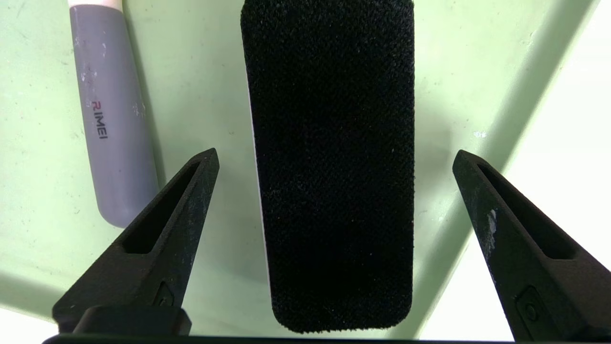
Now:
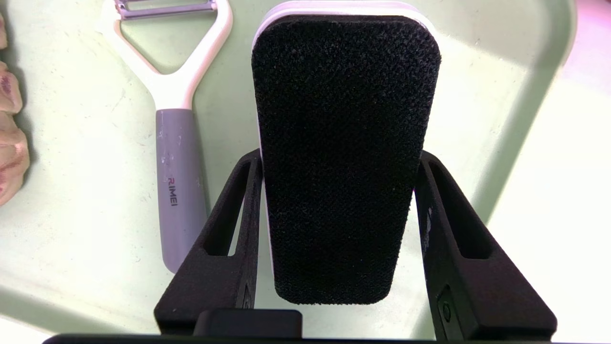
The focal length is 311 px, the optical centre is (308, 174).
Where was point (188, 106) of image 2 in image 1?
[115, 4]
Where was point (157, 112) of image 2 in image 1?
[70, 9]
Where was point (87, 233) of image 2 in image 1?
[8, 179]
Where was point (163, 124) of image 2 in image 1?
[78, 26]
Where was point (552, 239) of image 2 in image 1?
[582, 183]
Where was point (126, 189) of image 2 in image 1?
[51, 123]
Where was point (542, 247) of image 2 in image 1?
[568, 192]
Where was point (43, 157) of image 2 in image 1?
out of view
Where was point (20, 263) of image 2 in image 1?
out of view
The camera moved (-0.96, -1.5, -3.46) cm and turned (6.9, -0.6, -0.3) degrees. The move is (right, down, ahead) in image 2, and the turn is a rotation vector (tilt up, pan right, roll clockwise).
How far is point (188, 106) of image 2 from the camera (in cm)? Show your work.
In image 1: (115, 4)
Lens distortion: small
Without the rotation = (115, 4) rotated by (-6.9, 0.6, 0.3) degrees = (131, 50)
Shift in x = 131 − 188 = -57 px
Pixels from centre = 131 − 308 = -177 px
Depth = (focal length × move right − pixels from centre × move ahead) / shift = (311 × (-0.96) − (-177) × (-3.46)) / (-57) = (-298.56 − 612.42) / (-57) = -910.98 / (-57) = 16.0 cm
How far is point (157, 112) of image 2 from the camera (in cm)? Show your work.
In image 1: (70, 9)
Lens distortion: small
Without the rotation = (70, 9) rotated by (-6.9, 0.6, 0.3) degrees = (88, 54)
Shift in x = 88 − 157 = -69 px
Pixels from centre = 88 − 308 = -220 px
Depth = (focal length × move right − pixels from centre × move ahead) / shift = (311 × (-0.96) − (-220) × (-3.46)) / (-69) = (-298.56 − 761.2) / (-69) = -1059.76 / (-69) = 15.4 cm
